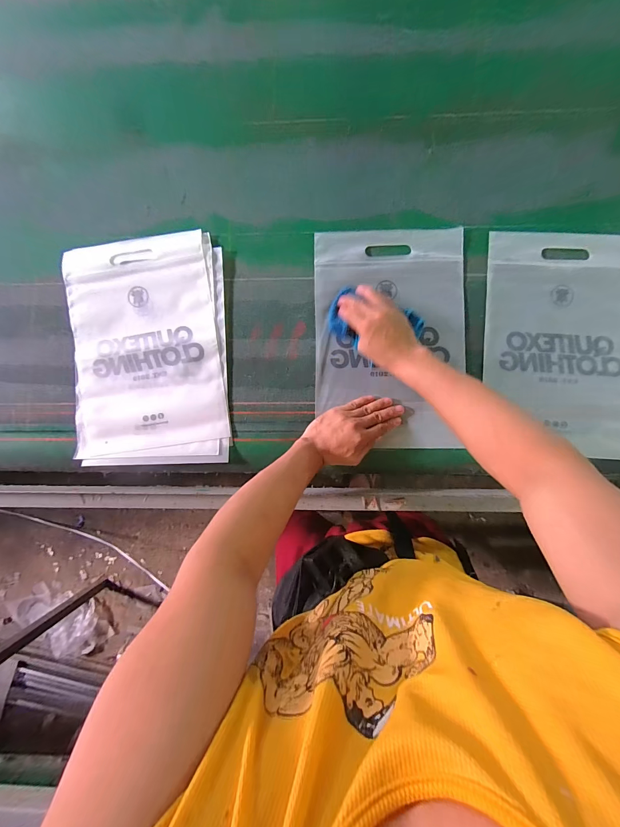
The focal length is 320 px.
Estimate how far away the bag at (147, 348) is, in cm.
56.5
